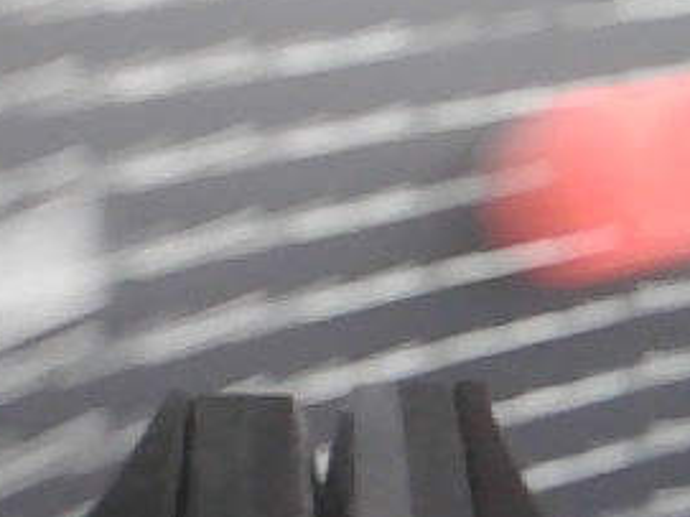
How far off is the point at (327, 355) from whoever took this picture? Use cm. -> 25.1 centimeters
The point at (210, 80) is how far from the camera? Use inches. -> 8.9 inches
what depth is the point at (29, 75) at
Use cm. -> 21.3 centimeters
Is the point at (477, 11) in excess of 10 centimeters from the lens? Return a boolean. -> true
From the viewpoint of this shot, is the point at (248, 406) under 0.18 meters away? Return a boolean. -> true
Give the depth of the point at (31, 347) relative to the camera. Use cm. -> 22.5 centimeters
